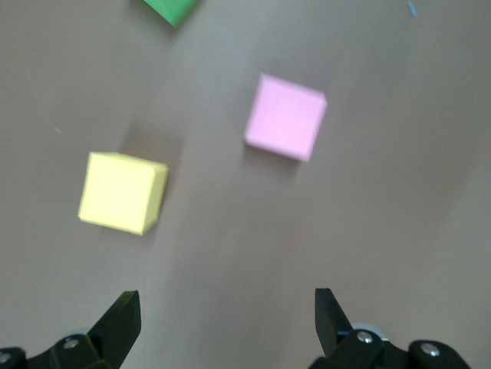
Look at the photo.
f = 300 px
To widen the gap between the pink block seen at 287,114 and the small yellow foam cube seen at 125,186 by moving only the small yellow foam cube seen at 125,186, should it be shoved left or right in the image?

left

With a dark bar growing down from the image's top, would the pink block seen at 287,114 stay uncovered longer than the small yellow foam cube seen at 125,186?

no

Suppose the small yellow foam cube seen at 125,186 is pushed on its left side, camera view. Does it slide toward the pink block seen at 287,114?

yes

